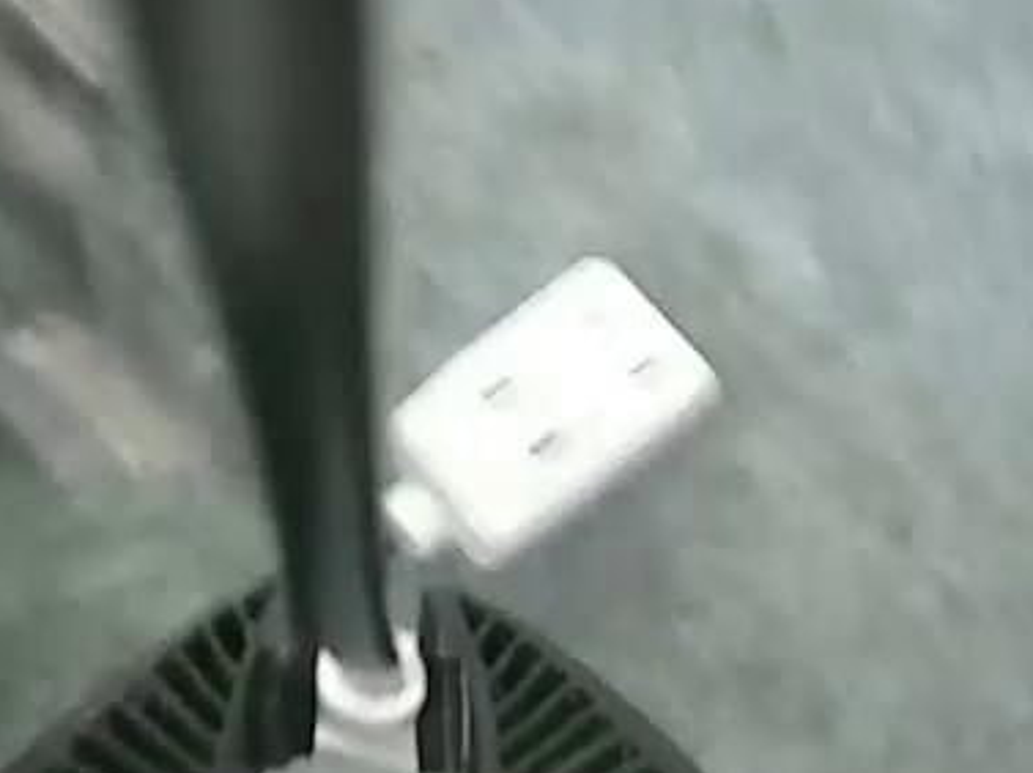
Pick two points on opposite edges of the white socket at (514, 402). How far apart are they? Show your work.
Actual size ≈ 3.2 cm
Endpoints: (468, 344), (592, 501)
Apparent size = √((592 − 468)² + (501 − 344)²) = 200 px
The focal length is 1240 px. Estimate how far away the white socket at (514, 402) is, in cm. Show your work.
Distance = focal length × actual size ÷ apparent size = 1240 × 3.2 ÷ 200 = 19.8 cm
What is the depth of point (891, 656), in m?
0.215
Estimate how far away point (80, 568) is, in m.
0.211
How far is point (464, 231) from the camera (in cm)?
23.2
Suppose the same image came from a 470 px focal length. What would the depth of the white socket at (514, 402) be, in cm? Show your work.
Distance = focal length × actual size ÷ apparent size = 470 × 3.2 ÷ 200 = 7.5 cm
